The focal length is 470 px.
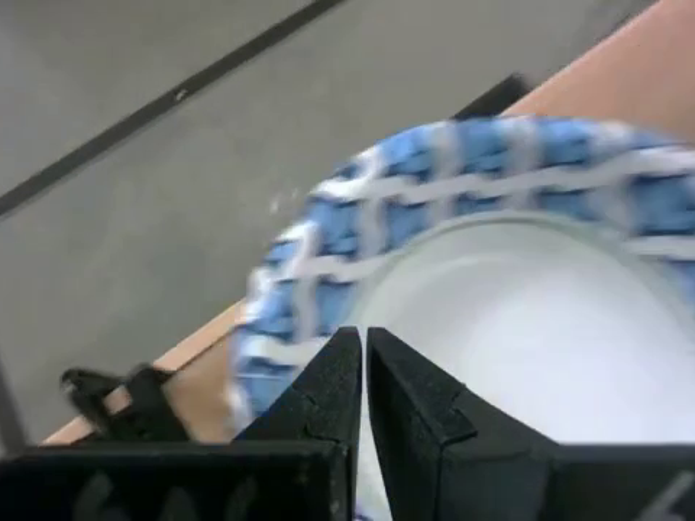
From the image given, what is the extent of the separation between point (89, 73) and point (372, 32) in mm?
1001

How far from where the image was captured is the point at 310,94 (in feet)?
4.802

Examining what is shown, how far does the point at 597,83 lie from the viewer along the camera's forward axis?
241mm

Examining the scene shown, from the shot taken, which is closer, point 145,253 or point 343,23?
point 145,253

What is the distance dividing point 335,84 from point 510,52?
53.8 cm

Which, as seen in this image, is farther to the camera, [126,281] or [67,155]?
[67,155]

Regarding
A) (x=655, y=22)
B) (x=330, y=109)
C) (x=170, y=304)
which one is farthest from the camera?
(x=330, y=109)

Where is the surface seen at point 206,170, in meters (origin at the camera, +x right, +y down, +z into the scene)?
(-0.432, -0.276, 1.408)

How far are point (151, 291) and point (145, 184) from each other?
1.162 feet

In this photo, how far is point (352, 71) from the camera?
58.21 inches

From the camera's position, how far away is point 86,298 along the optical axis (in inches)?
51.20

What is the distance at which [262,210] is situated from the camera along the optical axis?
133.9cm

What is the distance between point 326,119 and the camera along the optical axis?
4.676ft

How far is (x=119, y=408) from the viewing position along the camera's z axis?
0.346 metres

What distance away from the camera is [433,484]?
2.42 inches

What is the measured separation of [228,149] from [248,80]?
26.4 centimetres

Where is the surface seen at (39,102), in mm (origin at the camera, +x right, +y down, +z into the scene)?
(-1084, -559, 1580)

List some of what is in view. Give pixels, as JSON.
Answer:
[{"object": "patterned bowls", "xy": [504, 261]}]
